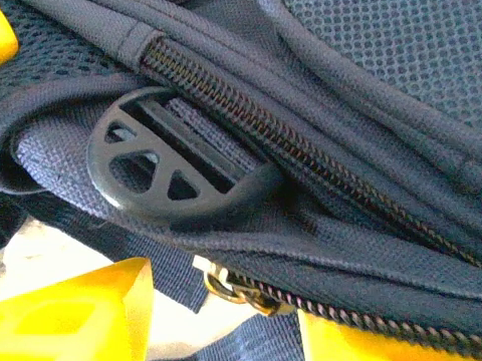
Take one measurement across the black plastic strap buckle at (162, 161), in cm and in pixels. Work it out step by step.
Physical size ≈ 3.2 cm
Endpoints: (102, 118), (236, 215)
Apparent size = √((236 − 102)² + (215 − 118)²) = 165 px
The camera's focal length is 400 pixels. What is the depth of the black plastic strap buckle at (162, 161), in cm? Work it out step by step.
Distance = focal length × physical size ÷ apparent size = 400 × 3.2 ÷ 165 = 7.8 cm
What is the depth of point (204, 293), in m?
0.156
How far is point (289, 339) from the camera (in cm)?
13.7
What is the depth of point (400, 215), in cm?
7.5
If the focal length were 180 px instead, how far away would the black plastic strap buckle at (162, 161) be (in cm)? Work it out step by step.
Distance = focal length × physical size ÷ apparent size = 180 × 3.2 ÷ 165 = 3.5 cm
